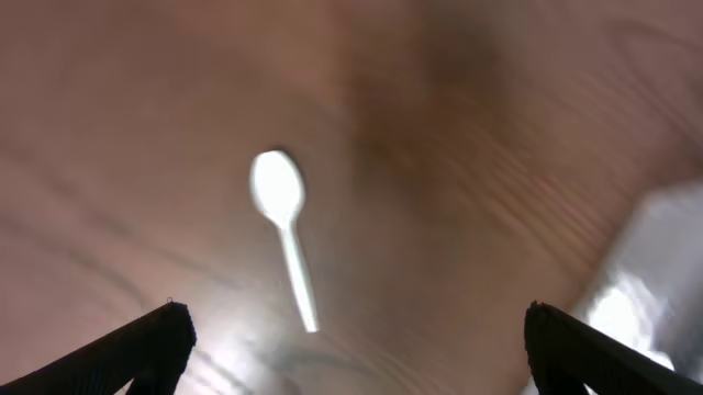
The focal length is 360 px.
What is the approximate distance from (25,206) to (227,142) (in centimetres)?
18.5

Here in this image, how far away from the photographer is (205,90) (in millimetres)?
333

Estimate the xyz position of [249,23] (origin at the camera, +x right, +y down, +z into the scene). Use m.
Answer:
(-0.100, -0.168, 0.341)

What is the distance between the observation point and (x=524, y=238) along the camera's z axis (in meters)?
0.352

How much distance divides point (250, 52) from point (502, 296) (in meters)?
0.339

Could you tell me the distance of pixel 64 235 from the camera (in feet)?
1.031

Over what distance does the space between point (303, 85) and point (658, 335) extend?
432mm

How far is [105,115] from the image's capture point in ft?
1.063

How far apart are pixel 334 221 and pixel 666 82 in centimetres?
38.4

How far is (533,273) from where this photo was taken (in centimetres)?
35.0

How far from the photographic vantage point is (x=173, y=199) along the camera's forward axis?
0.324 metres

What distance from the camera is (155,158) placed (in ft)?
1.067

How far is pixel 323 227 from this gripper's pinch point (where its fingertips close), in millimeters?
241

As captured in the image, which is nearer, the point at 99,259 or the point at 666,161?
the point at 99,259

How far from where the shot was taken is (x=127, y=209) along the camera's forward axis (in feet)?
1.051

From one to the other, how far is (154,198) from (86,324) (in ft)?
0.408

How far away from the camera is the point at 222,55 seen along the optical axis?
337 millimetres

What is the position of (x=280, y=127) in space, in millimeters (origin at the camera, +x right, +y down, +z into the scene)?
(-69, -66, 338)

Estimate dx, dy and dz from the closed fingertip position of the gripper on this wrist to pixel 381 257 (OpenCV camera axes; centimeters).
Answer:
(2.7, 2.2, 24.2)

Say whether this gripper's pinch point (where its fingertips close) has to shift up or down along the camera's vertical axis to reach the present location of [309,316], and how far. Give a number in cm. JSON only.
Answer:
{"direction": "down", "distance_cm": 7.6}

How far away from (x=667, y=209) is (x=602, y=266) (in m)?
0.095

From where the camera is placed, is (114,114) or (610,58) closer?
(114,114)

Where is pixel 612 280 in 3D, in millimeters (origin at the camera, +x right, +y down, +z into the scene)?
(258, 82, 353)

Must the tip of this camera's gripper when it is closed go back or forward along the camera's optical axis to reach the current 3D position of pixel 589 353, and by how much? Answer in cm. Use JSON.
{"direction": "back", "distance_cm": 2.5}
